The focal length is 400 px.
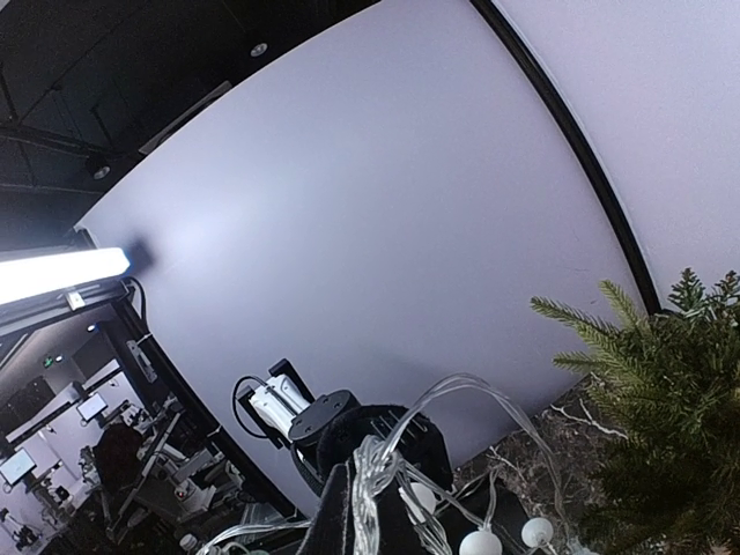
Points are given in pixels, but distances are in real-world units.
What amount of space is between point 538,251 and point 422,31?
524 mm

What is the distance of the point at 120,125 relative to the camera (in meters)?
2.676

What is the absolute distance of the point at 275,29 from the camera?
2608 millimetres

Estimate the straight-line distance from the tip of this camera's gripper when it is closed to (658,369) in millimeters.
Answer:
250

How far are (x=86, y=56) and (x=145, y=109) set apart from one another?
32.87 inches

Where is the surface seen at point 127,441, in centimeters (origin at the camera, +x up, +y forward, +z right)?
(-73.2, 147.2, -104.2)

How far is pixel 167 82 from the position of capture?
2.614 meters

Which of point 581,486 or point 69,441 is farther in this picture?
point 69,441

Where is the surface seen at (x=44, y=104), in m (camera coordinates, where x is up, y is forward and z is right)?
(1.206, 1.962, -2.187)

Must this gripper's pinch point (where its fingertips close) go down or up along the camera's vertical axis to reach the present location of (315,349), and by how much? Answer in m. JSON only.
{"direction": "down", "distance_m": 0.092}

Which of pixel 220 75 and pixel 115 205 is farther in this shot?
pixel 220 75

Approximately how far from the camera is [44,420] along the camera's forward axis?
2731mm

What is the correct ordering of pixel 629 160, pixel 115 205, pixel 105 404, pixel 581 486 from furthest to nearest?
pixel 105 404 > pixel 115 205 > pixel 629 160 > pixel 581 486

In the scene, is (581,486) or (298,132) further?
(298,132)

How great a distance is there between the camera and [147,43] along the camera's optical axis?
214.2 centimetres

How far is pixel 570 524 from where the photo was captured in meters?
0.472

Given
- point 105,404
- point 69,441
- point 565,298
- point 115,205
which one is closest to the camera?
point 115,205

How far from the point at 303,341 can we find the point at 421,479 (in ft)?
2.045

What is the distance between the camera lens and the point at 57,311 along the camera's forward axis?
0.518m

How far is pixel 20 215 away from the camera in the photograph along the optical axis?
228.2 cm

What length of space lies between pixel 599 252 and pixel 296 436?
81.1 cm

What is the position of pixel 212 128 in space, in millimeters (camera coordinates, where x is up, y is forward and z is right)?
(299, 718, -294)

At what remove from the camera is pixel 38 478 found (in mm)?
2269

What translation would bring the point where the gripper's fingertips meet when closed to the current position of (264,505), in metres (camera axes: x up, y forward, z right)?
(-0.644, 0.959, -0.291)

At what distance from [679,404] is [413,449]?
0.183 m

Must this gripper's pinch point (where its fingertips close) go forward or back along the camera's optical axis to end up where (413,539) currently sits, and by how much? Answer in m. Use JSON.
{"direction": "back", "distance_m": 0.033}

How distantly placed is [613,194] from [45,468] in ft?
13.533
